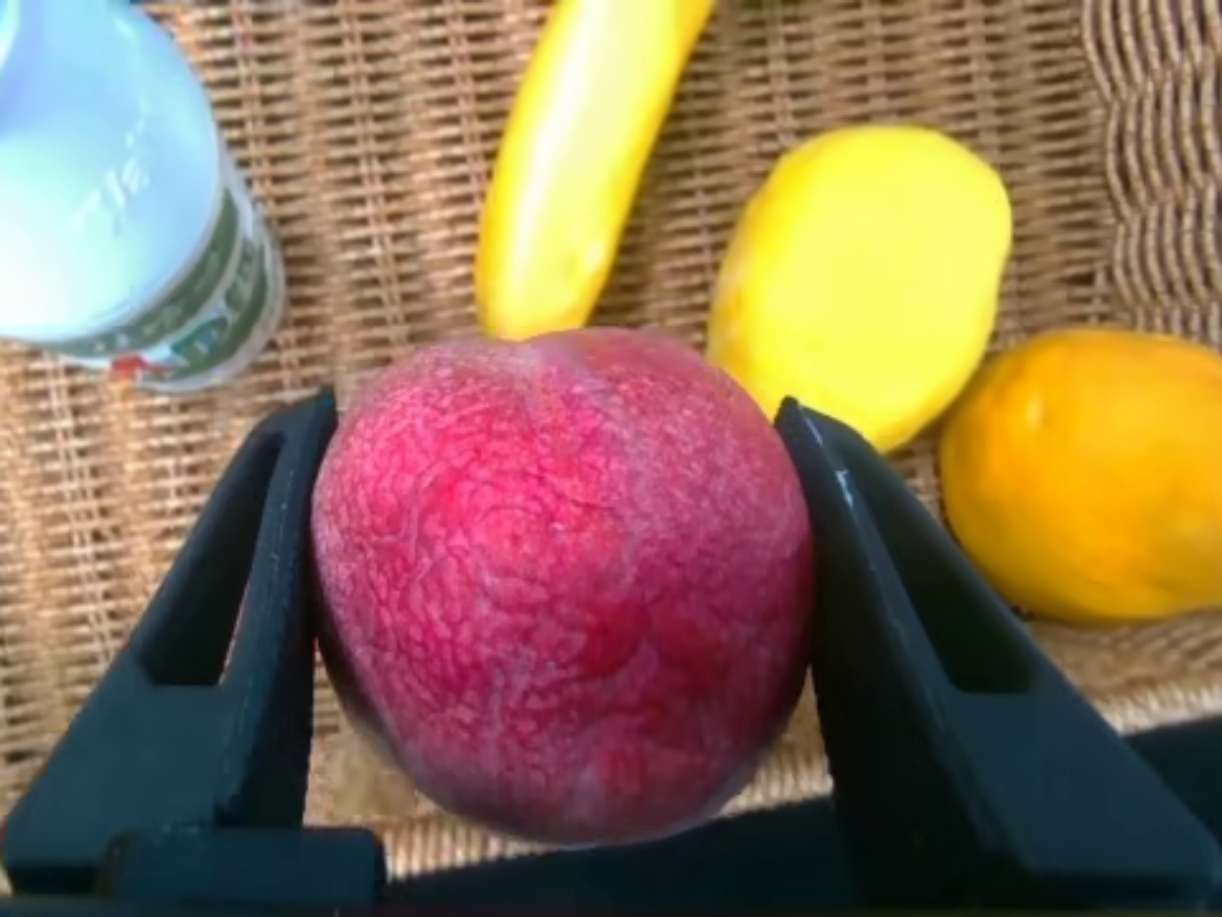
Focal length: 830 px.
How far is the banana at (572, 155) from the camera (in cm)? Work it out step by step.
Actual size ~ 3.4 cm
Edges: (504, 129), (639, 182)
Size in pixels = sqrt((639 - 504)**2 + (182 - 129)**2) = 145 px
Distance from the camera = focal length * actual size / size in pixels = 830 * 3.4 / 145 = 19.5 cm
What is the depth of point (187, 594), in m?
0.094
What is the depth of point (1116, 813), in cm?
7.0
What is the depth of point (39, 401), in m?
0.208
